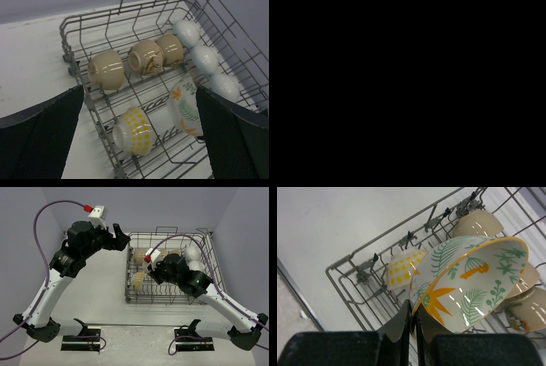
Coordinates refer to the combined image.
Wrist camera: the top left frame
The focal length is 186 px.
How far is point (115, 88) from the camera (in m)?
0.508
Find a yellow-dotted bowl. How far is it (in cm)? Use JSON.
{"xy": [133, 131], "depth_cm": 41.3}
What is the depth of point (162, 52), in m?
0.576
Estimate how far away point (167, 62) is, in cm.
58.8
